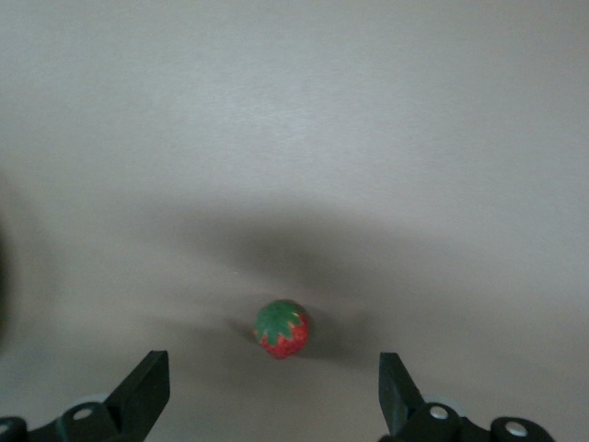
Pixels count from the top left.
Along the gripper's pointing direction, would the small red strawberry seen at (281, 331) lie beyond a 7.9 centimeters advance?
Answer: no
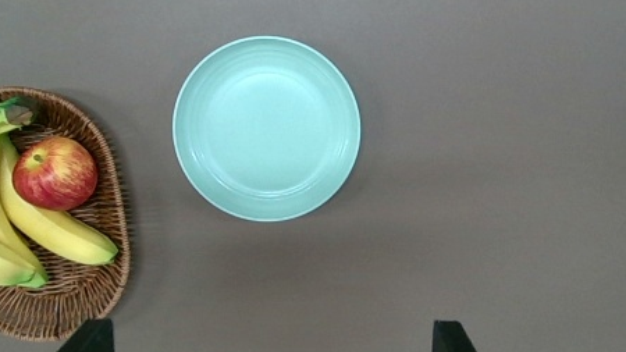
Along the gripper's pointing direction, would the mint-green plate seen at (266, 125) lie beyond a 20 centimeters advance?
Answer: yes
